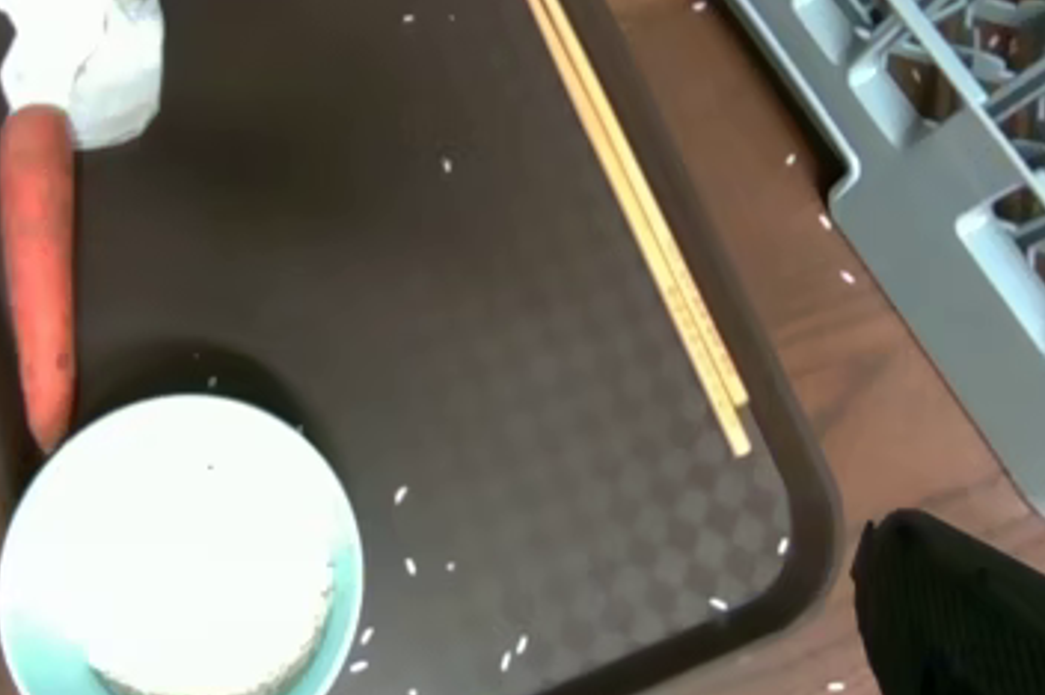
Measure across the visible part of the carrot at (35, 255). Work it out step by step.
True span ≈ 13.3 cm
Edge pixels: (35, 105), (35, 441)
Span in pixels = 441 - 105 = 336 px
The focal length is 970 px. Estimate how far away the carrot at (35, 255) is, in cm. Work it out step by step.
Depth = focal length × true span / span in pixels = 970 × 13.3 / 336 = 38.4 cm
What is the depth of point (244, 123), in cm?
41.9
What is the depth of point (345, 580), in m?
0.330
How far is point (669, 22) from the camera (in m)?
0.455
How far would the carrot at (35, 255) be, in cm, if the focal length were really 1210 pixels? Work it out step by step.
Depth = focal length × true span / span in pixels = 1210 × 13.3 / 336 = 47.9 cm
